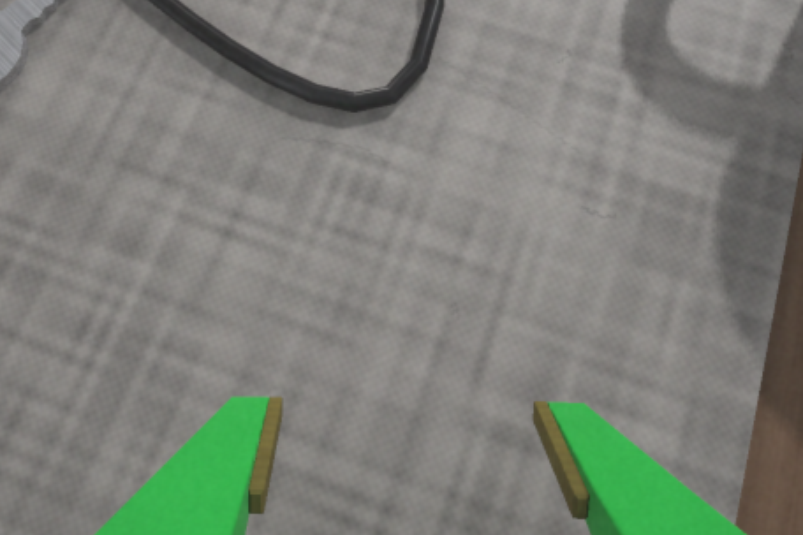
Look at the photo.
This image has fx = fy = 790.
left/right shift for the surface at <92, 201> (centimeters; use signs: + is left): 6.9
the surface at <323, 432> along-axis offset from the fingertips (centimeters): 1.8
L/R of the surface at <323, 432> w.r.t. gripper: left
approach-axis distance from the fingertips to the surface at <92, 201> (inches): 1.8
